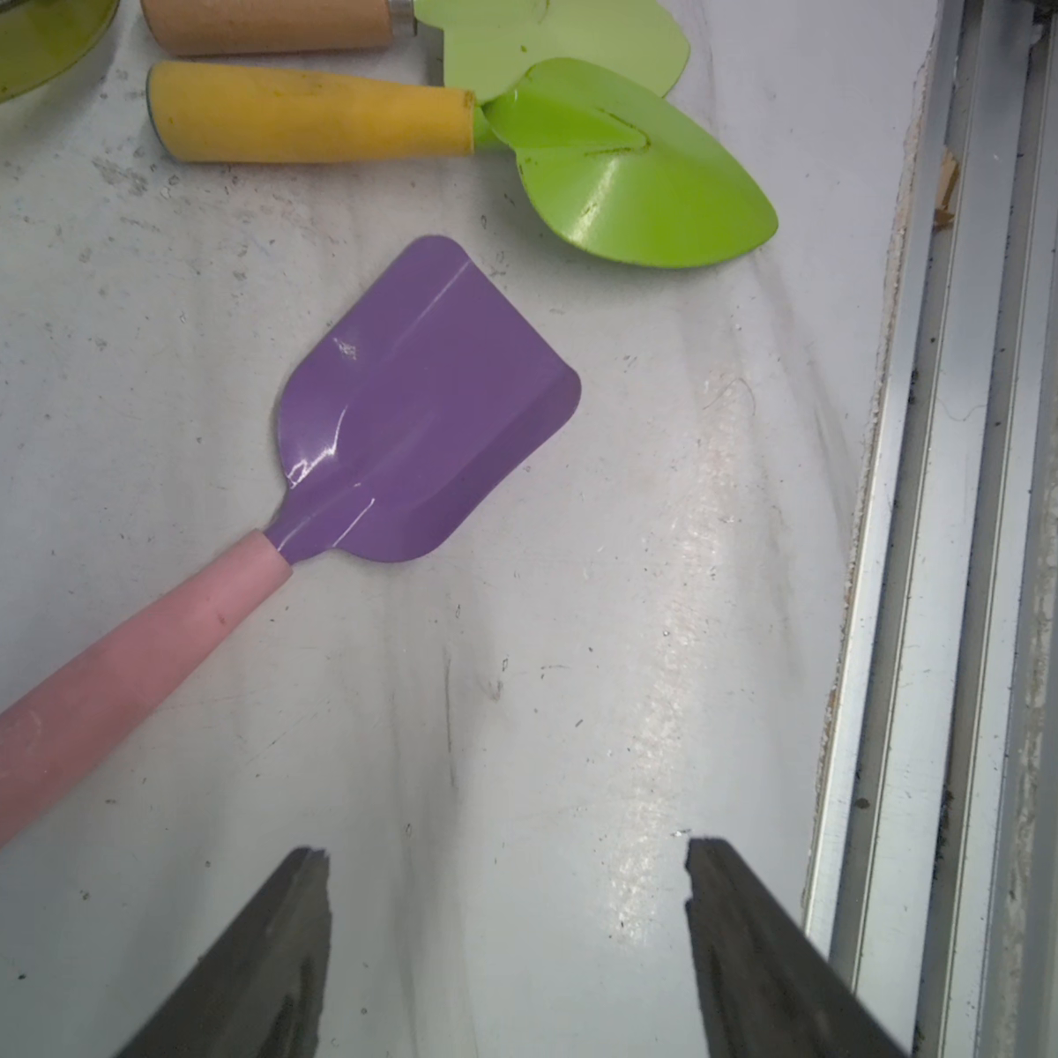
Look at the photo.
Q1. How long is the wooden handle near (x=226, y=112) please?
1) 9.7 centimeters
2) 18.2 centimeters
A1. 1

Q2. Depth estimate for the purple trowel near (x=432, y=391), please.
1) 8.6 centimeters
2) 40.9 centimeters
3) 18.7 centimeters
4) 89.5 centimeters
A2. 3

